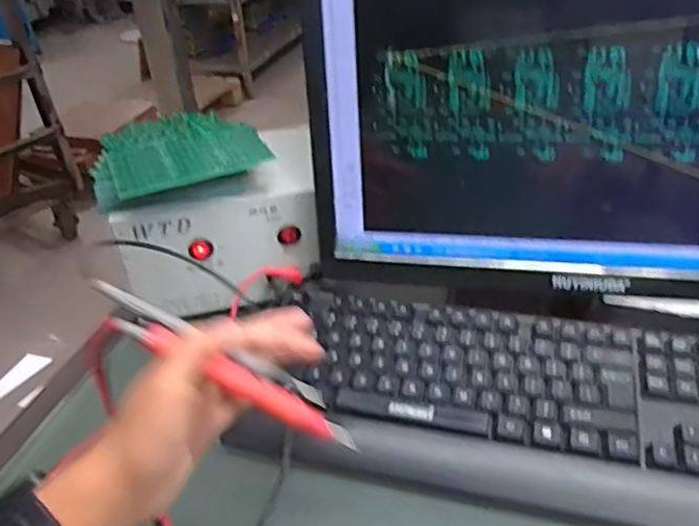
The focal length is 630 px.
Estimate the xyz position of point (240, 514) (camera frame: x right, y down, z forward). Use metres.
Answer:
(-0.073, 0.167, 0.420)

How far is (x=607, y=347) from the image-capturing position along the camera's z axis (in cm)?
48.9

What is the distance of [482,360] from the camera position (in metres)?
0.486

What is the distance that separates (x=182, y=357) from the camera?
33.2 cm

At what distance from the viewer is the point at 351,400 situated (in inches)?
18.53

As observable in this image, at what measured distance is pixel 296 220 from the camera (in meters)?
0.579

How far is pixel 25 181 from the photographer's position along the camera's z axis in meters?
2.272

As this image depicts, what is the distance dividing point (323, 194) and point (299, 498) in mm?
237

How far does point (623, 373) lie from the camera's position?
464 mm

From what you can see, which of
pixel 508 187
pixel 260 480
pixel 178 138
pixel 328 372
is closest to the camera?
pixel 260 480

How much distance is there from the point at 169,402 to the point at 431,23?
2.751 ft

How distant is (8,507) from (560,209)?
74.7cm

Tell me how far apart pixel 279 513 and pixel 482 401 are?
161mm

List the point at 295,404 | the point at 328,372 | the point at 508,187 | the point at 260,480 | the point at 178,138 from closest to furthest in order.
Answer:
the point at 295,404 → the point at 260,480 → the point at 328,372 → the point at 178,138 → the point at 508,187

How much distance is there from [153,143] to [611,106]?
38.5 cm

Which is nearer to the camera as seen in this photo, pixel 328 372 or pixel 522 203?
pixel 328 372

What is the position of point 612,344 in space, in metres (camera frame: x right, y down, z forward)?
(0.203, 0.063, 0.490)

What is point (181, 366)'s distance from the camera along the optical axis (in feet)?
1.078

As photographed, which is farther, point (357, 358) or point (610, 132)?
point (357, 358)

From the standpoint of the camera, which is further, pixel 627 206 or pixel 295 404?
pixel 627 206

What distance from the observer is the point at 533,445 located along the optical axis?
1.418ft

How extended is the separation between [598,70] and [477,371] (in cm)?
23.1

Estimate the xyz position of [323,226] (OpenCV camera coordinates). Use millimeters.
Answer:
(-22, -31, 542)
